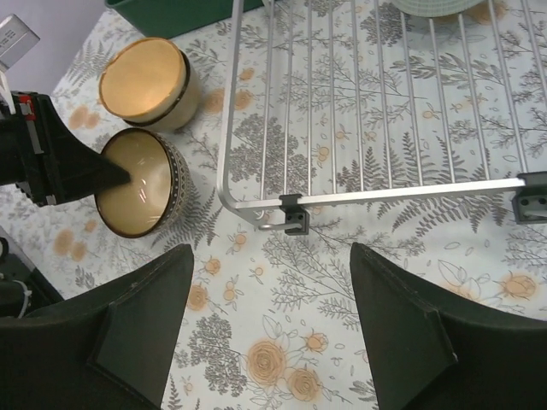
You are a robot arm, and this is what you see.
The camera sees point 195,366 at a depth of 34.9 cm.
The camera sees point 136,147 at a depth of 36.1 cm.
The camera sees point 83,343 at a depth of 6.6 cm.
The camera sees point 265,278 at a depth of 34.7 cm.
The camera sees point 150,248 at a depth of 41.8 cm.
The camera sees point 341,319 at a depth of 30.6 cm.
